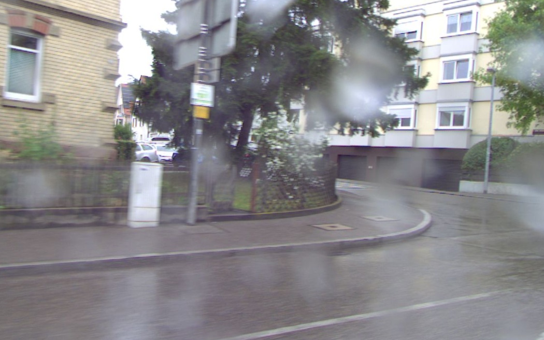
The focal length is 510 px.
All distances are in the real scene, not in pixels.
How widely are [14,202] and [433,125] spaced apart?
29355 millimetres

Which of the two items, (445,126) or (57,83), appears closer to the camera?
(57,83)

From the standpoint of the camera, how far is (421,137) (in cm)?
3436

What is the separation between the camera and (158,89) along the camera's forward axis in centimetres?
1597

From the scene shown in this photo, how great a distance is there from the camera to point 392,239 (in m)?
9.98

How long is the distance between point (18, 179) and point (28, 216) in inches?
23.2

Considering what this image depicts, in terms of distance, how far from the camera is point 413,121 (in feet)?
114

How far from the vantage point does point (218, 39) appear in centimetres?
909

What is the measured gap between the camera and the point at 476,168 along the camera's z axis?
23942mm

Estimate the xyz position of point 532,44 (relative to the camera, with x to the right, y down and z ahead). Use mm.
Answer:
(10776, -5084, 23427)

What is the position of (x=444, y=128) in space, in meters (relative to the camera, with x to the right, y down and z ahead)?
(10.22, -2.42, 32.91)

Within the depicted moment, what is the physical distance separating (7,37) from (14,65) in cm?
60

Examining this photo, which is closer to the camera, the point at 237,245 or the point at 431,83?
the point at 237,245

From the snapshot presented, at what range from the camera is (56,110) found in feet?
36.0

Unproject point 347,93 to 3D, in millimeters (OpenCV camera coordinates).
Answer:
(2148, -2164, 15422)

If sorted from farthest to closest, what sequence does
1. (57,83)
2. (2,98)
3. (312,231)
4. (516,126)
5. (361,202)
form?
1. (516,126)
2. (361,202)
3. (57,83)
4. (2,98)
5. (312,231)

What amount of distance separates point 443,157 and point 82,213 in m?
28.8

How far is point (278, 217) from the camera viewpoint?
10.4m

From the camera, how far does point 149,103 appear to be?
17.8 meters

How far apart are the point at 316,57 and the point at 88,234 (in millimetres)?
7804

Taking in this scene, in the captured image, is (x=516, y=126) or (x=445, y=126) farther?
(x=445, y=126)

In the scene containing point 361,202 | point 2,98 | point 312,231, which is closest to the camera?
point 312,231

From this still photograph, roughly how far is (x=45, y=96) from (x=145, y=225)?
4.33 meters
